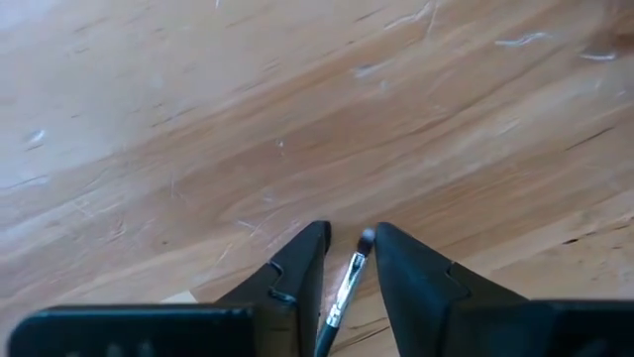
Which way and how far, horizontally and vertically, to line the fingers up with the brush at (349, 283)? Left by 1 millimetre, down by 21 millimetres
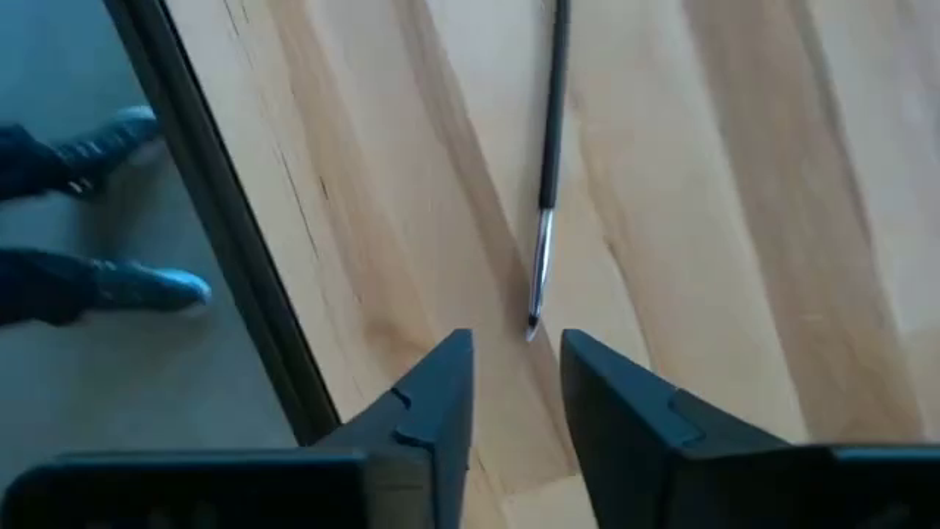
Which way and how far, horizontally and vertically, to line the fingers up with the black frame rail at (221, 206)? Left by 117 millimetres, up by 9 millimetres
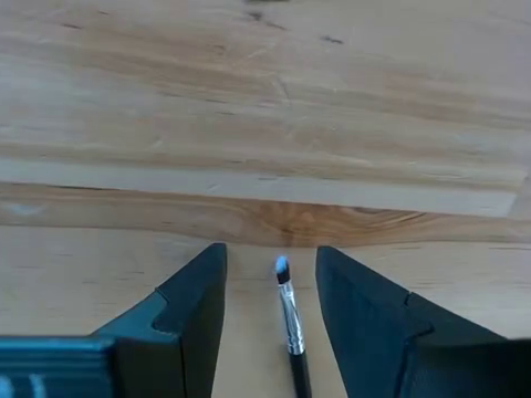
Which way and how far, horizontally and vertically, to line the fingers up with the thin dark makeup brush at (288, 321)? Right by 6 millimetres, down by 28 millimetres
